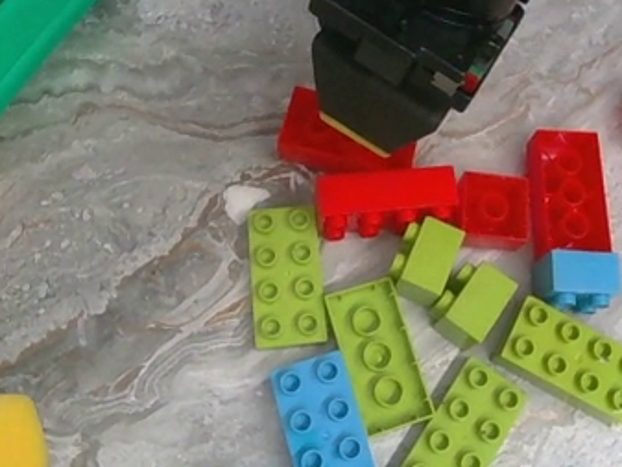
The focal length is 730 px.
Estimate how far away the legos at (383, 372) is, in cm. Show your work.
True span ≈ 6.4 cm
Edge pixels: (355, 286), (401, 425)
Apparent span = sqrt((401 - 355)^2 + (425 - 286)^2) = 146 px
Distance from the camera = focal length * true span / apparent span = 730 * 6.4 / 146 = 32.0 cm
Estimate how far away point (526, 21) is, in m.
0.41
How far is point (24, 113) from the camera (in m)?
0.35
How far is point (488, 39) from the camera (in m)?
0.26
